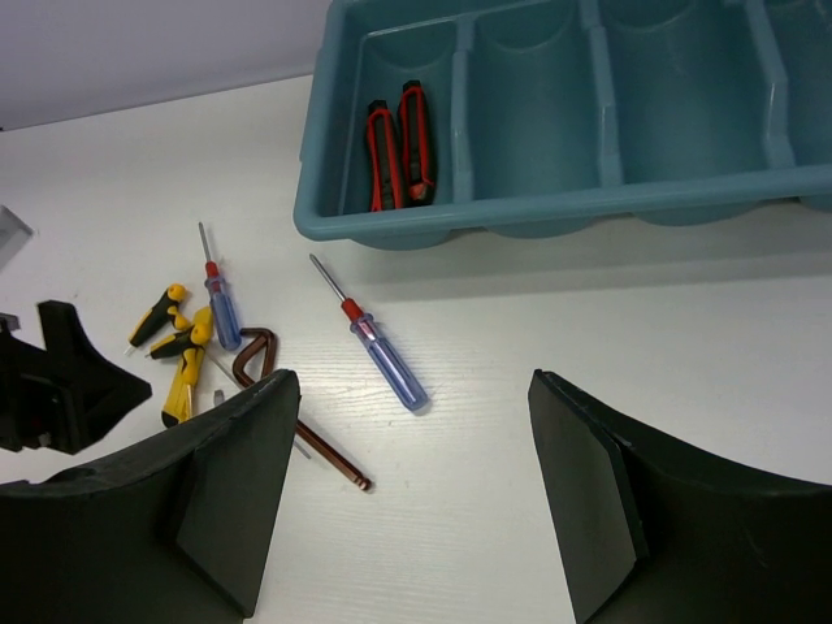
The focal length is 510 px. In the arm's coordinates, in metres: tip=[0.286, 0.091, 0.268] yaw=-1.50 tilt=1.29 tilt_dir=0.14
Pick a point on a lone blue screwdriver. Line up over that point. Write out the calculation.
Lone blue screwdriver: at (384, 358)
Going straight down, the gripper lands at: (505, 480)
Error right in the image ~ -0.093 m
Error up in the image ~ 0.101 m
Image right, in the arm's axes = (cos(yaw), sin(yaw)) = (cos(-1.50), sin(-1.50)) = (0.071, -0.997)
Image up, in the arm's axes = (-sin(yaw), cos(yaw)) = (0.997, 0.071)
Move = error right * image right + error up * image up = -0.093 * (0.071, -0.997) + 0.101 * (0.997, 0.071) = (0.094, 0.100) m
Target = tip + move = (0.286, 0.091) + (0.094, 0.100) = (0.380, 0.191) m
Distance to move = sqrt(0.094**2 + 0.100**2) = 0.137 m
Already lined up (within 0.02 m)? 0.137 >= 0.02, so no
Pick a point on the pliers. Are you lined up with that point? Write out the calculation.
Pliers: at (186, 371)
Going straight down, the gripper lands at: (505, 480)
Error right in the image ~ -0.289 m
Error up in the image ~ 0.105 m
Image right, in the arm's axes = (cos(yaw), sin(yaw)) = (cos(-1.50), sin(-1.50)) = (0.071, -0.997)
Image up, in the arm's axes = (-sin(yaw), cos(yaw)) = (0.997, 0.071)
Move = error right * image right + error up * image up = -0.289 * (0.071, -0.997) + 0.105 * (0.997, 0.071) = (0.084, 0.296) m
Target = tip + move = (0.286, 0.091) + (0.084, 0.296) = (0.370, 0.387) m
Distance to move = sqrt(0.084**2 + 0.296**2) = 0.308 m
Lined up (within 0.02 m)? 0.308 >= 0.02, so no
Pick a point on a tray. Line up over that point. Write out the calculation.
Tray: at (520, 215)
Going straight down, the gripper lands at: (505, 480)
Error right in the image ~ 0.032 m
Error up in the image ~ 0.173 m
Image right, in the arm's axes = (cos(yaw), sin(yaw)) = (cos(-1.50), sin(-1.50)) = (0.071, -0.997)
Image up, in the arm's axes = (-sin(yaw), cos(yaw)) = (0.997, 0.071)
Move = error right * image right + error up * image up = 0.032 * (0.071, -0.997) + 0.173 * (0.997, 0.071) = (0.175, -0.020) m
Target = tip + move = (0.286, 0.091) + (0.175, -0.020) = (0.461, 0.071) m
Distance to move = sqrt(0.175**2 + (-0.020)**2) = 0.176 m
Already lined up (within 0.02 m)? 0.176 >= 0.02, so no
